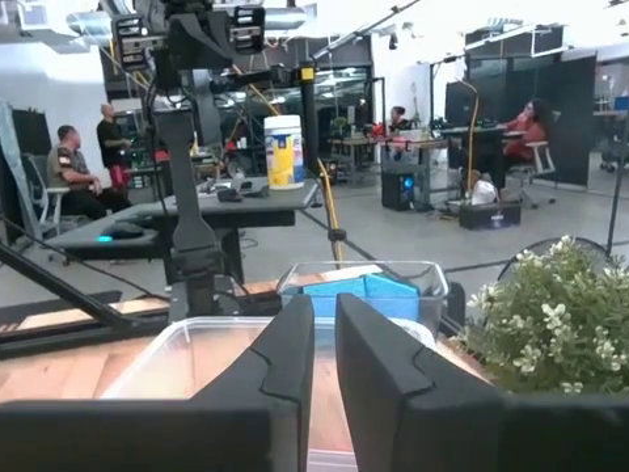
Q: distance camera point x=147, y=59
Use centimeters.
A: about 46.1 cm
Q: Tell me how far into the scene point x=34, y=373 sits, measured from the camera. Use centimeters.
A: about 61.9 cm
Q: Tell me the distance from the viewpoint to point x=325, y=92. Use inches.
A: about 238.4 in
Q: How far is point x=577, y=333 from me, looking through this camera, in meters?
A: about 0.322 m
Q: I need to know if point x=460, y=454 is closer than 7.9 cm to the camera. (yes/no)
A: yes
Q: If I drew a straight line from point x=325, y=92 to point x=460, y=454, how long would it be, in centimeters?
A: about 635.3 cm
